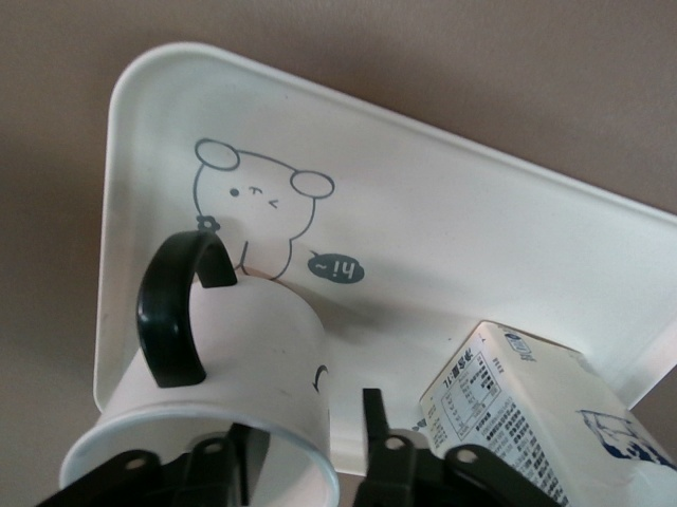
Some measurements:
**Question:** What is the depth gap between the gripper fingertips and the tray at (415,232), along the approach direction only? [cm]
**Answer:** Roughly 3.5 cm

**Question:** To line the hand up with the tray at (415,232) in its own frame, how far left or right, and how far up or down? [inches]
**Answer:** 1.8 in right and 2.8 in up

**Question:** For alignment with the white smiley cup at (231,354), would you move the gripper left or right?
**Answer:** Left

